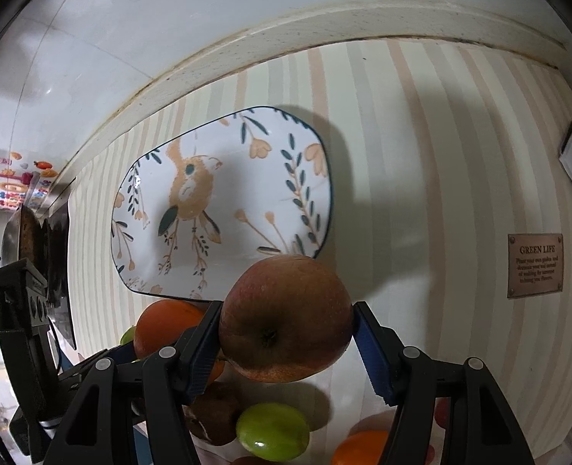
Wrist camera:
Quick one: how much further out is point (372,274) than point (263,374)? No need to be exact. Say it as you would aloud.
Seventy-two millimetres.
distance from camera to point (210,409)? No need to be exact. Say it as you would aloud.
One hundred fifty millimetres.
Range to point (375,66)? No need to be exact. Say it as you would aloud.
One hundred sixty-nine millimetres.
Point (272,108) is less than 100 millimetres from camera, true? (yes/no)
No.
